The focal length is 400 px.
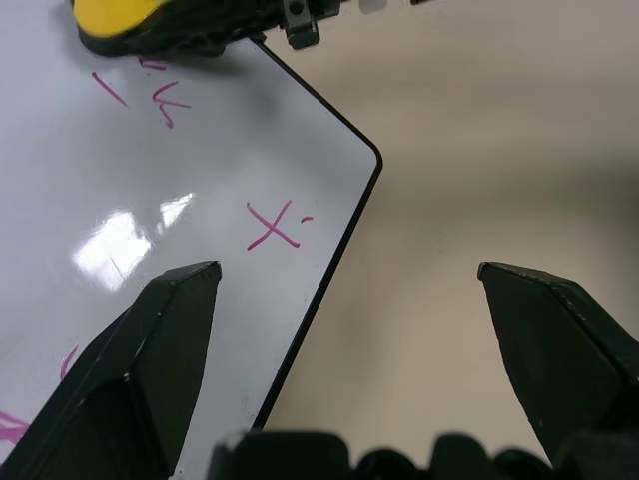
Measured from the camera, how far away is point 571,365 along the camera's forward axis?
0.069 metres

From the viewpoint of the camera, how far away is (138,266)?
0.158 metres

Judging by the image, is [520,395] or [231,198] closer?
[520,395]

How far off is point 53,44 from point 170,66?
0.050 m

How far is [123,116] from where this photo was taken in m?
0.179

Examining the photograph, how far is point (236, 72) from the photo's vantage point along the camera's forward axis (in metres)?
0.217

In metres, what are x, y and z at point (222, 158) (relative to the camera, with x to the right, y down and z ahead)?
(-0.049, -0.041, 0.196)

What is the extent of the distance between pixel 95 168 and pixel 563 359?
17.4 cm

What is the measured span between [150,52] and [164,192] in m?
0.072

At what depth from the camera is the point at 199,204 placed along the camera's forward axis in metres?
0.182

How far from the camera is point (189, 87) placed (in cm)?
20.0

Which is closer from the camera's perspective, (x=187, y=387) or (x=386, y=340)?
(x=187, y=387)

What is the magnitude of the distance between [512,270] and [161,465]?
82 mm

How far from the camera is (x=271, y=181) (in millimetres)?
207

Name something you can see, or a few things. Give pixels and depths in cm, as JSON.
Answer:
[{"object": "small pink cross", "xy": [271, 227], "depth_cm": 19.9}]

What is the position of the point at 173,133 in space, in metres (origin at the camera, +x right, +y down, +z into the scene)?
(-0.070, -0.052, 0.188)

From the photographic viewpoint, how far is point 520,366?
8.4 cm
